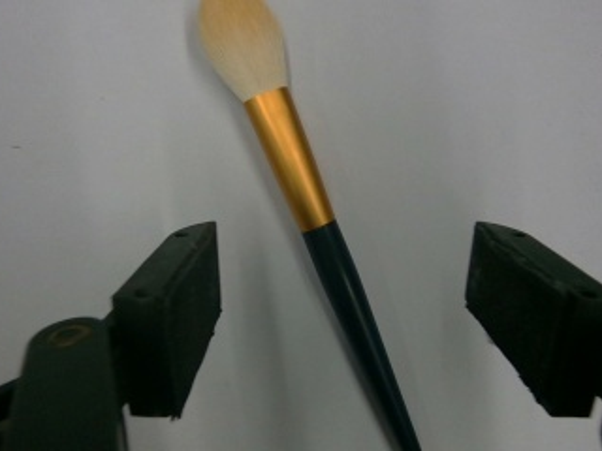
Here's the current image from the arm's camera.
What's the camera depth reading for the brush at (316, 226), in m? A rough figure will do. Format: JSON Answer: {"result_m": 0.13}
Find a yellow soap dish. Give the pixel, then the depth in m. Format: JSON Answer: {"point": null, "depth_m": null}
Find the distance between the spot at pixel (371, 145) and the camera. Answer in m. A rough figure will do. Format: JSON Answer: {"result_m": 0.15}
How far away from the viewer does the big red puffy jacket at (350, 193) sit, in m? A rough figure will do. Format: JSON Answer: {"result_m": null}
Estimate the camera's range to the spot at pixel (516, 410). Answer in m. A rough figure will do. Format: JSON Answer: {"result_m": 0.16}
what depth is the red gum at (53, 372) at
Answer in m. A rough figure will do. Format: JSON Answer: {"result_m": null}
